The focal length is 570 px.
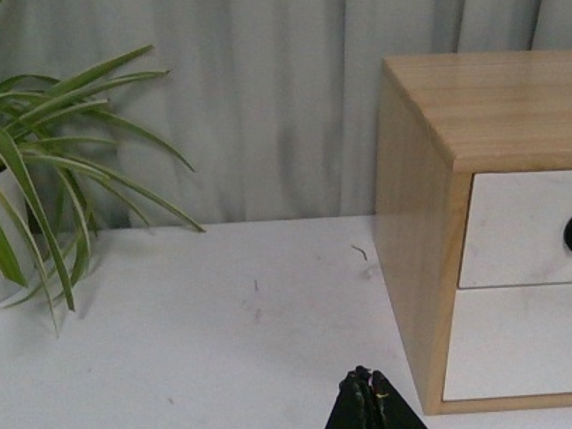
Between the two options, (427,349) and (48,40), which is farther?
(48,40)

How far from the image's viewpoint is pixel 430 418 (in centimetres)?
42.1

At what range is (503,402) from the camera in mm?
417

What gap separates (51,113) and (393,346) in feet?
1.375

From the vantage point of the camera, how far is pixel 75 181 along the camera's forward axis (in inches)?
24.68

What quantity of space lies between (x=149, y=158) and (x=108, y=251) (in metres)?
0.120

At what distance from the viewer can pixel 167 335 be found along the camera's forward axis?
1.751ft

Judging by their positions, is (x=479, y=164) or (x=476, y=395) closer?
(x=479, y=164)

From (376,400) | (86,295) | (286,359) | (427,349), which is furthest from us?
(86,295)

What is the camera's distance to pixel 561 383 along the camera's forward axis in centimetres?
40.5

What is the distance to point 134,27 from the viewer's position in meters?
0.598

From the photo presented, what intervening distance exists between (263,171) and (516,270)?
0.387 metres

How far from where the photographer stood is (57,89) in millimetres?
607

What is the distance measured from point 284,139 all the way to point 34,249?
0.970ft

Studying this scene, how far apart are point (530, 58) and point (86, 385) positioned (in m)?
0.485

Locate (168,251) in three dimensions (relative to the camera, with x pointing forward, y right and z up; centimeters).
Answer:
(66.4, -13.7, -4.5)

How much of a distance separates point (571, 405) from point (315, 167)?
1.258 ft

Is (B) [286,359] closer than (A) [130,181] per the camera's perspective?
Yes

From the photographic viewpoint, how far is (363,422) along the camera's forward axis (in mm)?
81

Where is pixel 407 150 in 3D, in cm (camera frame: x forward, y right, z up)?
(45.3, 9.7, 5.1)

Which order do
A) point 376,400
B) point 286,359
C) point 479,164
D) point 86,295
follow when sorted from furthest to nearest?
point 86,295 → point 286,359 → point 479,164 → point 376,400

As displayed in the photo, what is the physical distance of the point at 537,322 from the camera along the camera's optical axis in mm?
374

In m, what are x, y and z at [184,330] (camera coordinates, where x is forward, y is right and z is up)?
(0.537, -0.097, -0.112)
